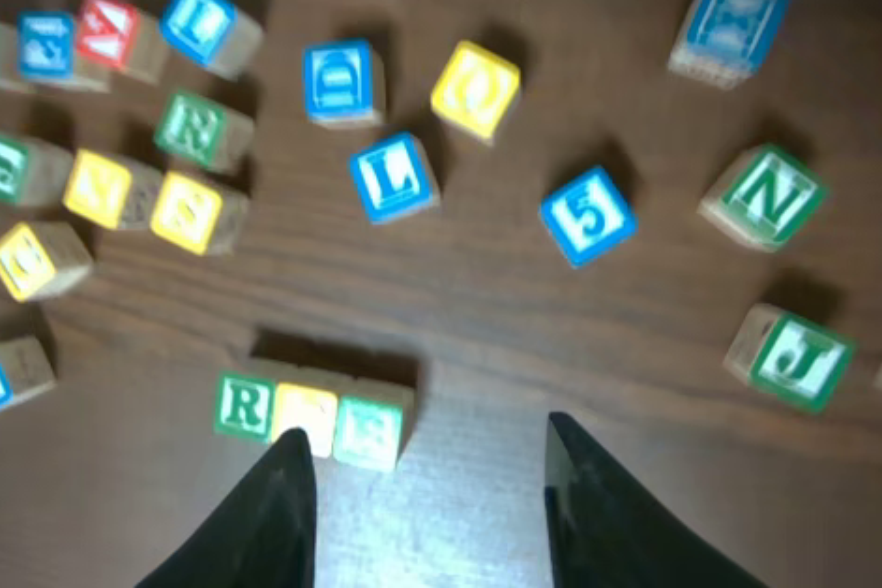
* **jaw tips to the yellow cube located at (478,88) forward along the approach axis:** 19.0 cm
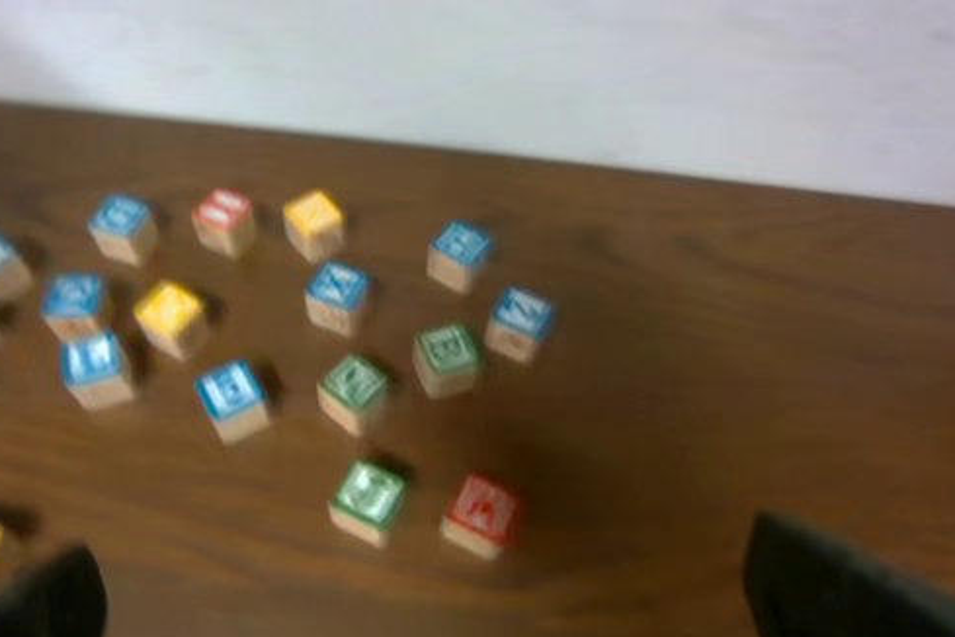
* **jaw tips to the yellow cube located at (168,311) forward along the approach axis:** 28.8 cm
